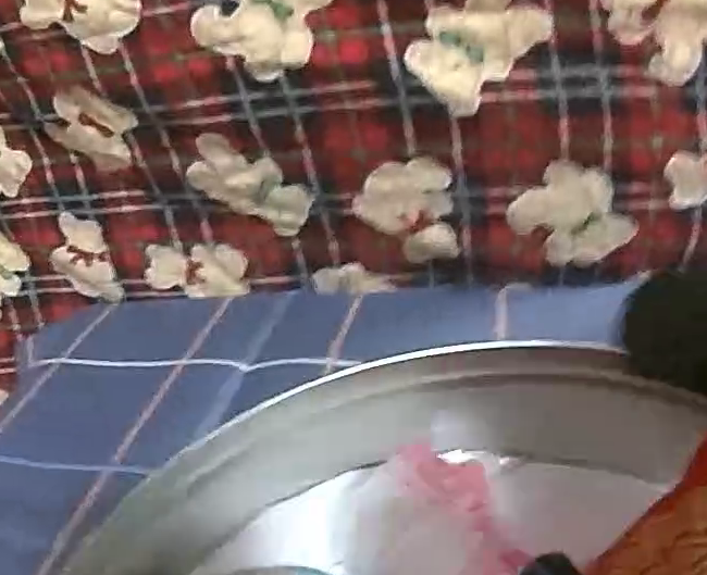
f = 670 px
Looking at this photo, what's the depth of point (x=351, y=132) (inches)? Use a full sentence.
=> The camera is separated from point (x=351, y=132) by 14.4 in.
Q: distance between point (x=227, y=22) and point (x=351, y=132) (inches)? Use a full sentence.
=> The distance of point (x=227, y=22) from point (x=351, y=132) is about 3.6 in.
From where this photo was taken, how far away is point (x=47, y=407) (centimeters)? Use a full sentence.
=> Seen from the camera, point (x=47, y=407) lies at a depth of 35.7 cm.
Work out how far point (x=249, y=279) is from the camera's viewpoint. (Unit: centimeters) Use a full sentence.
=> From the lens, point (x=249, y=279) is about 45.6 cm away.
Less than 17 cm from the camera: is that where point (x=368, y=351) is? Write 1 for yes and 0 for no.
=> 0
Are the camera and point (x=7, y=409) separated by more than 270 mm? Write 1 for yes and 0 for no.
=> 1
